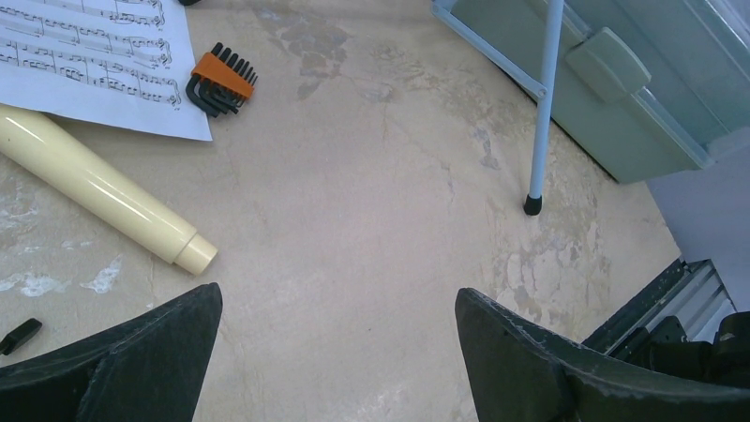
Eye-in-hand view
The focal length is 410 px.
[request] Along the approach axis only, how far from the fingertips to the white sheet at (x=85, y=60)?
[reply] Roughly 20.4 cm.
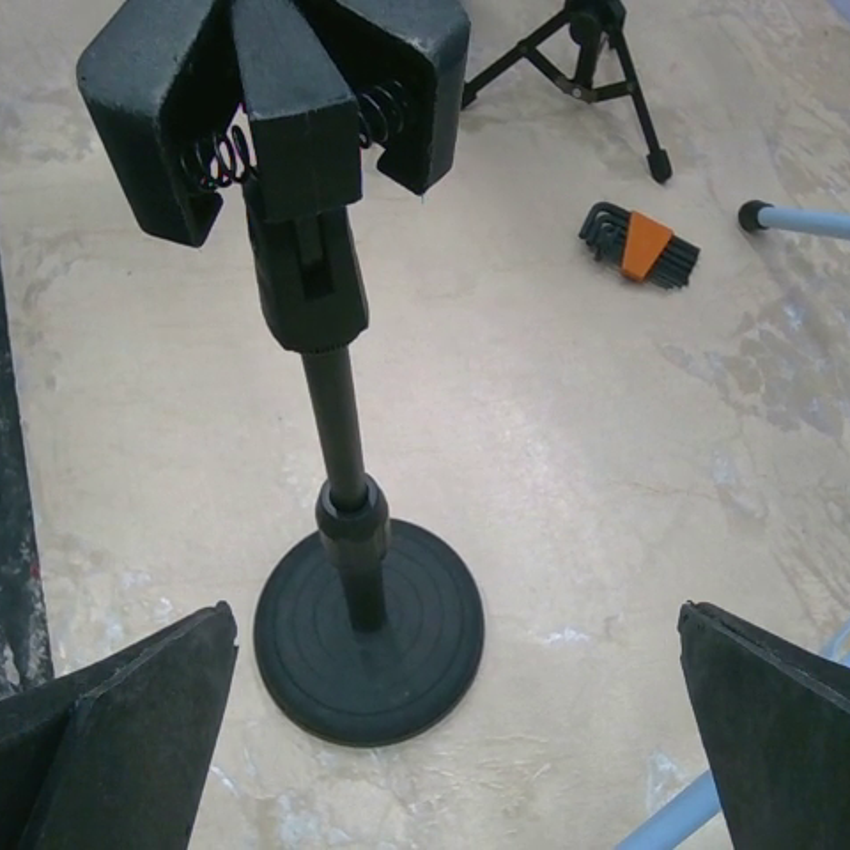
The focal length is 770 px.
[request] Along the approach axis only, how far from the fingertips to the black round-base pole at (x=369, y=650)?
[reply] Roughly 11.3 cm.
